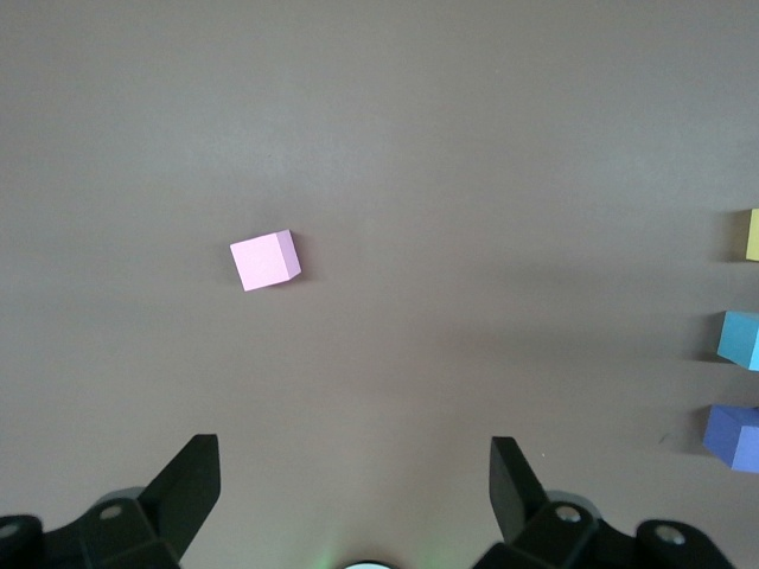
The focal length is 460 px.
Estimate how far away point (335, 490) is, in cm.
68.3
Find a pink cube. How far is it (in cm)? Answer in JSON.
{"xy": [267, 257], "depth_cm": 56.0}
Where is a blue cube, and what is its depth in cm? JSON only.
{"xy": [731, 438], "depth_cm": 57.0}
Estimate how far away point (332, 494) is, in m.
0.68
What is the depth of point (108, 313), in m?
0.66
